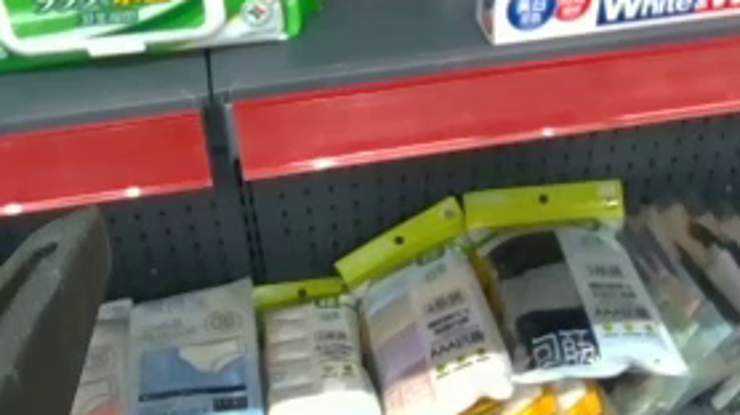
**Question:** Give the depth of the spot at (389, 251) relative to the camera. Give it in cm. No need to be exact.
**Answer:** The camera is separated from the spot at (389, 251) by 84 cm.

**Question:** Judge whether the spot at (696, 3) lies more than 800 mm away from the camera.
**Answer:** no

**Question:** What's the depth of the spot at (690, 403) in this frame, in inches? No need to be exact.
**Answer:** Seen from the camera, the spot at (690, 403) lies at a depth of 29 in.

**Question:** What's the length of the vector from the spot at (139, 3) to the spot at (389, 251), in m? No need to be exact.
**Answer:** A string stretched from the spot at (139, 3) to the spot at (389, 251) would measure 0.44 m.

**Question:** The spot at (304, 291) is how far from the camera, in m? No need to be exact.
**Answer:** From the viewpoint of this photo, the spot at (304, 291) is 0.87 m away.

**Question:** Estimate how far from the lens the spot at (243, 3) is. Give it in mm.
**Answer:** From where the picture was taken, the spot at (243, 3) is about 459 mm away.

